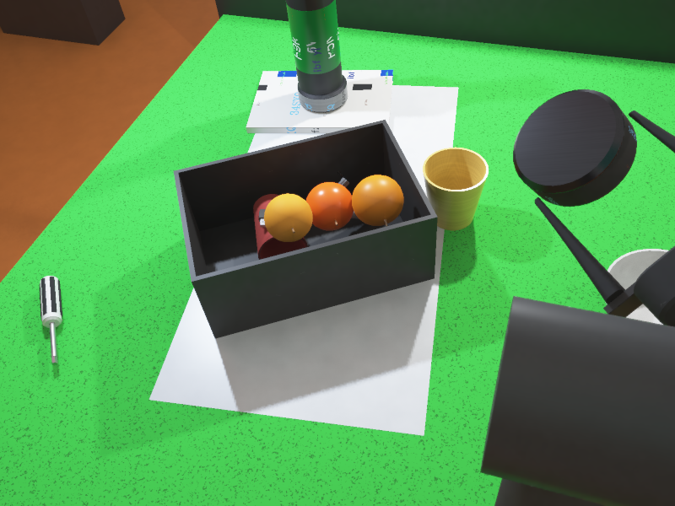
Q: What's the difference between how far the screwdriver at (51, 309) is and how far the can at (575, 148) is from the camera? Tell me briefly.
A: Around 38.6cm deeper.
Q: Distance between the can at (575, 148) and pixel (585, 233) please
Tell me briefly.
A: That's roughly 46.3cm.
Q: Is the book at (293, 117) or pixel (517, 405) the nearer one? Tell me briefly.
A: Pixel (517, 405) is closer.
Q: the depth at the cup at (455, 176)? Tell me briefly.
A: Around 93.0cm.
Q: From the camera, how far is pixel (448, 180)? Tell me briefly.
A: Estimated at 93.4cm.
Q: Please estimate how far pixel (517, 405) lies from the cup at (455, 176). Tell me briefly.
A: Roughly 76.0cm in a straight line.
Q: Identify the one closer to the camera: pixel (585, 233) or pixel (309, 78). Tell me briefly.
A: Pixel (585, 233) is closest.
